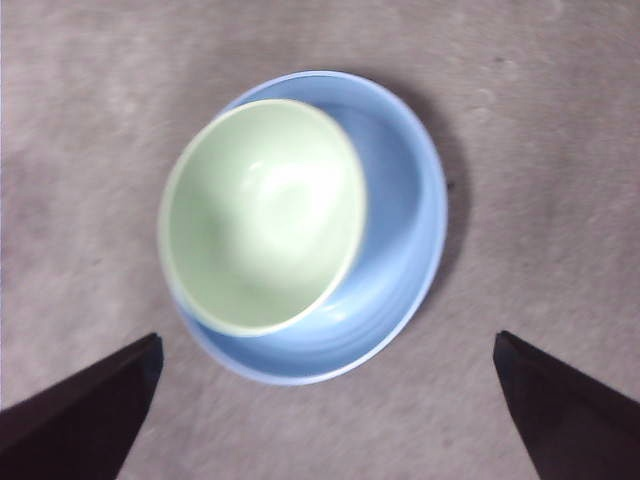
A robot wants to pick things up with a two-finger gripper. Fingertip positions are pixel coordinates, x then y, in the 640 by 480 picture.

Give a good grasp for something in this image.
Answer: [[281, 350], [282, 243]]

